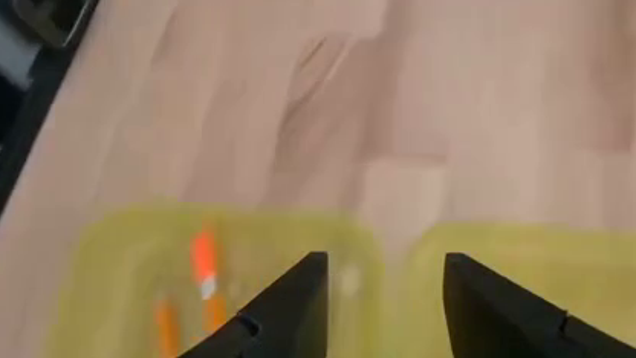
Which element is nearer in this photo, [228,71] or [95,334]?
[95,334]

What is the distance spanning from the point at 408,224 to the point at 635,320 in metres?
0.11

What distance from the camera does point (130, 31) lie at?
329mm

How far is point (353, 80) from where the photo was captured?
0.29 m

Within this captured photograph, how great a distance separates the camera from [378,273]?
0.24 meters

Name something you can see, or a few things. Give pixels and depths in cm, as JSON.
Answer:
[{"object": "orange pencil", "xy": [208, 273], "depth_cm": 25.0}]

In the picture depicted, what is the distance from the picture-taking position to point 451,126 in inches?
10.44

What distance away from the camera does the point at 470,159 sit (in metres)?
0.26

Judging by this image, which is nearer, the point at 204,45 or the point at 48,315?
the point at 48,315

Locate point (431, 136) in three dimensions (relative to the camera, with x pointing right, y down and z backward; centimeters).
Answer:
(6.2, -2.3, -26.5)

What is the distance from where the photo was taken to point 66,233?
0.28m

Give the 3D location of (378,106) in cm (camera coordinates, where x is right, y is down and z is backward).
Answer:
(3.4, -4.1, -27.7)

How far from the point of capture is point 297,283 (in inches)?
3.41

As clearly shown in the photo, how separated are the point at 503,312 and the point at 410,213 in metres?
0.18

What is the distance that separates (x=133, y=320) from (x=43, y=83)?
171 mm

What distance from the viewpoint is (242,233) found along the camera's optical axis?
260 millimetres

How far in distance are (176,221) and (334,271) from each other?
0.297ft

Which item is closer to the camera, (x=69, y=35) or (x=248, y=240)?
(x=248, y=240)
